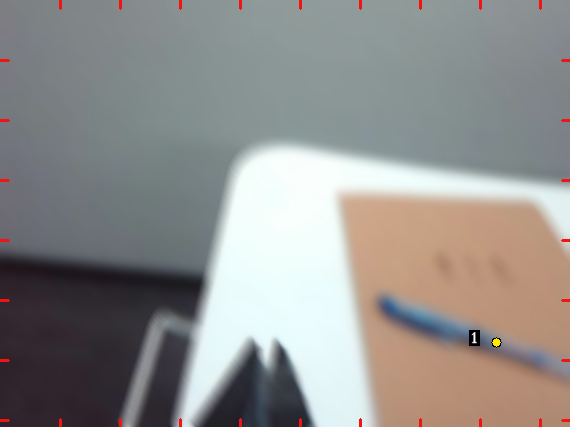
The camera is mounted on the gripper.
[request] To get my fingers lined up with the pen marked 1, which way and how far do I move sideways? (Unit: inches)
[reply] Right by 4.9 inches
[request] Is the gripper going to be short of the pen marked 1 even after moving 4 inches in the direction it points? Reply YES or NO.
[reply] YES
